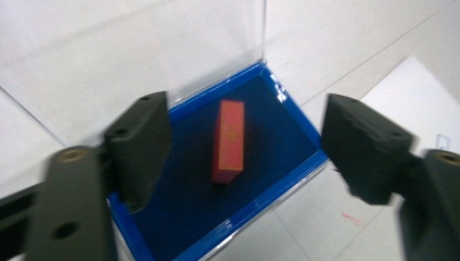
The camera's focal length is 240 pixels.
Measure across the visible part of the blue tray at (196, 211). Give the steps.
Real span ≈ 13.1 cm
Opposite edges: (122, 233), (292, 101)
Span in the image = sqrt((292 - 122)^2 + (233 - 101)^2) = 215 px
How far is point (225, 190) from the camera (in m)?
0.137
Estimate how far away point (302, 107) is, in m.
0.181
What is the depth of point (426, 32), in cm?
22.9
